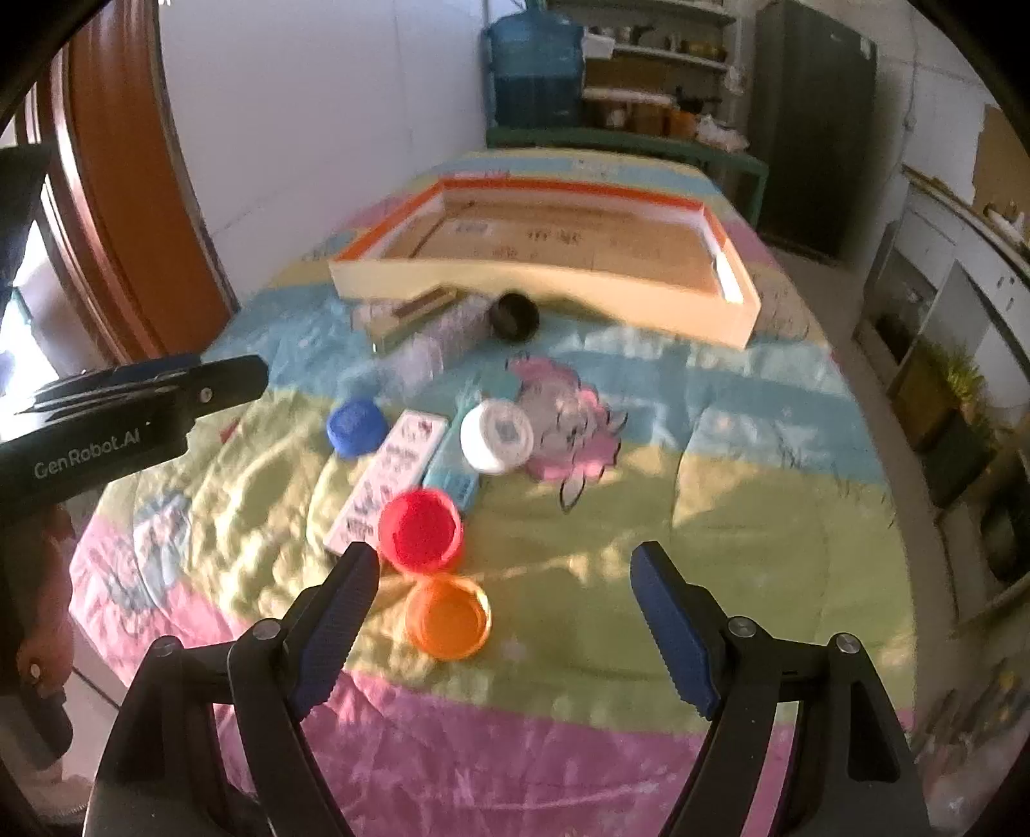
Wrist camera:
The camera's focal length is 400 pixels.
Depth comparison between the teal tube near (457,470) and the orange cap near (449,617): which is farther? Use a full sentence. Of the two, the teal tube near (457,470) and the orange cap near (449,617), the farther is the teal tube.
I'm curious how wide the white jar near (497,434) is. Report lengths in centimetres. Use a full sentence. The white jar near (497,434) is approximately 3.2 centimetres in width.
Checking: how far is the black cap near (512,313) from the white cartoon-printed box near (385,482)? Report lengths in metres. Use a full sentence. Between the black cap near (512,313) and the white cartoon-printed box near (385,482), the distance is 0.121 metres.
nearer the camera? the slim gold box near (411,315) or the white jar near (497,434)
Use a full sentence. Comparing the slim gold box near (411,315) and the white jar near (497,434), the smaller distance from the camera belongs to the white jar.
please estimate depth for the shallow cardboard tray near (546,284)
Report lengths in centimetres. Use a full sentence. From the lens, the shallow cardboard tray near (546,284) is about 22.7 centimetres away.
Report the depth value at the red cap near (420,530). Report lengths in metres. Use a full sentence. The z-distance from the camera to the red cap near (420,530) is 0.138 metres.
